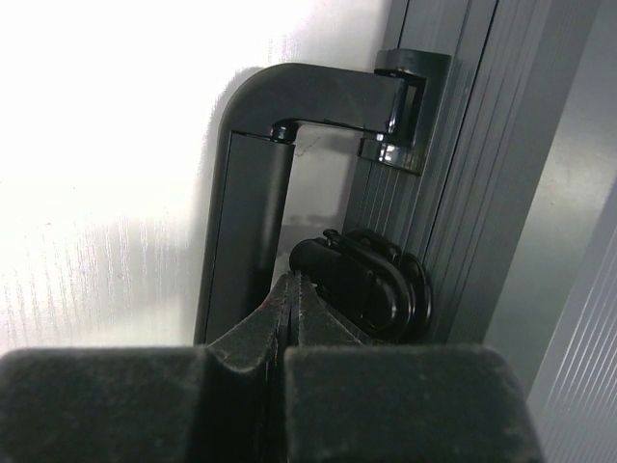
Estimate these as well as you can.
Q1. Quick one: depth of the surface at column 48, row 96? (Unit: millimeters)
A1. about 113 millimeters

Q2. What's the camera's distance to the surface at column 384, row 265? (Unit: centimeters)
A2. about 12.3 centimeters

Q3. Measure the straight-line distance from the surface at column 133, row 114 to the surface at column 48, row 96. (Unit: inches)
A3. about 0.9 inches

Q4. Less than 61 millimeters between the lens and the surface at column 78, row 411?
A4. yep

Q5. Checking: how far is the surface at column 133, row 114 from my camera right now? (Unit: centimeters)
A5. about 12.4 centimeters

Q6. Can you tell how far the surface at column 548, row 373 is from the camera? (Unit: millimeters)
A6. about 99 millimeters

